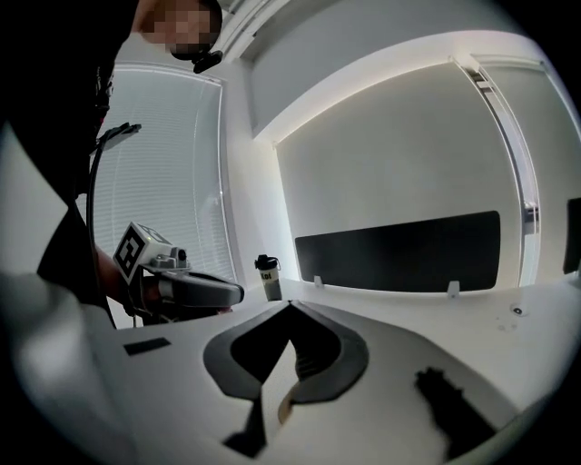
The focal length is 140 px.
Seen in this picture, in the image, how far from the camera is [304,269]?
676 millimetres

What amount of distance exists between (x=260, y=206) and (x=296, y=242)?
1.125 ft

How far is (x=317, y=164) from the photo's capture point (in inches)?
29.01

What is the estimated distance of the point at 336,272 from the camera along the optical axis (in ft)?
1.811

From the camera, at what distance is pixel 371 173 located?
55.0 cm

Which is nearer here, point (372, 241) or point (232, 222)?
point (372, 241)

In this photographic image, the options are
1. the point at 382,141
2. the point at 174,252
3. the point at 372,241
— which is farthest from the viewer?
the point at 382,141

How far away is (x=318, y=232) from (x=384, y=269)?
16.88 inches

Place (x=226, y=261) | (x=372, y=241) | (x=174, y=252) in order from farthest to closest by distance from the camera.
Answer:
(x=226, y=261)
(x=372, y=241)
(x=174, y=252)

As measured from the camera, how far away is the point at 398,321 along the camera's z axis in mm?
285

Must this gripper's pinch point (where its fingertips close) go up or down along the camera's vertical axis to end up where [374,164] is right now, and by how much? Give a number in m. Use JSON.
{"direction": "up", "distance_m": 0.363}

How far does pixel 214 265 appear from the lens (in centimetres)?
65.6

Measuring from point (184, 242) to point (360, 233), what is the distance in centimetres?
79.0

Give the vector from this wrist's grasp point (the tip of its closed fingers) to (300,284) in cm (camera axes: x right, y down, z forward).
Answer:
(4.4, 22.1, 58.4)

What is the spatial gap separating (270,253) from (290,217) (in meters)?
0.277

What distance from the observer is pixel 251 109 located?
844 millimetres

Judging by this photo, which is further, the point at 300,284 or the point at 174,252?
the point at 300,284

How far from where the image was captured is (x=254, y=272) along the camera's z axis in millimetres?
776

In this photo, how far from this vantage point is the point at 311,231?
2.681 ft

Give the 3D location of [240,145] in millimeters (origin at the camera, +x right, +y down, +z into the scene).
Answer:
(-349, -573, 783)

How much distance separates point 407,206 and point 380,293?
37.0 centimetres

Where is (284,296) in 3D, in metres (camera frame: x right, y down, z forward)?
(-0.038, 0.291, 0.589)

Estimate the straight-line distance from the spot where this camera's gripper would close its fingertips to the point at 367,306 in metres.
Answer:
0.432

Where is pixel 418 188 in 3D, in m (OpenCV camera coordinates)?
(0.510, -0.180, 0.428)

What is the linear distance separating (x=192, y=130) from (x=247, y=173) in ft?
1.481

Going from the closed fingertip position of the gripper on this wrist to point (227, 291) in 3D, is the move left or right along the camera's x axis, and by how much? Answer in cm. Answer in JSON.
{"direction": "left", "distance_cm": 7.3}

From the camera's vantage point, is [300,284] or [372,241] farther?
[300,284]
